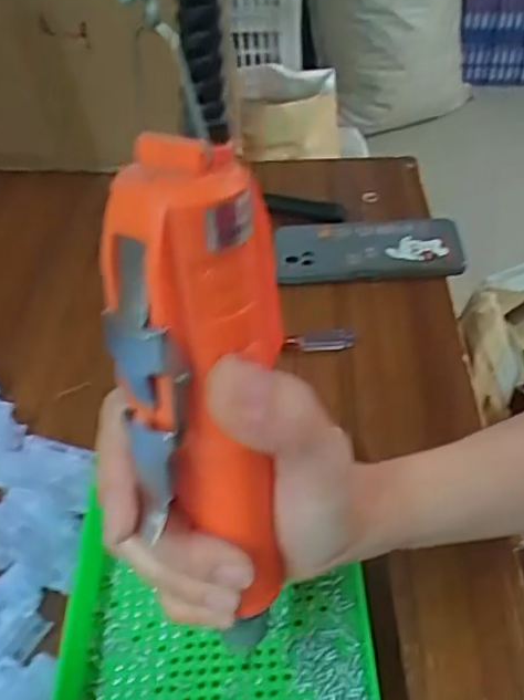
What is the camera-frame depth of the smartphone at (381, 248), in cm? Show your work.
Opposite edges: (275, 256), (462, 247)
Real span parallel to the image plane ~ 16.8 cm
Apparent span = sqrt((462 - 275)**2 + (256 - 247)**2) = 187 px
Focal length ~ 670 px
Distance from the camera = focal length * real span / apparent span = 670 * 16.8 / 187 = 60.2 cm
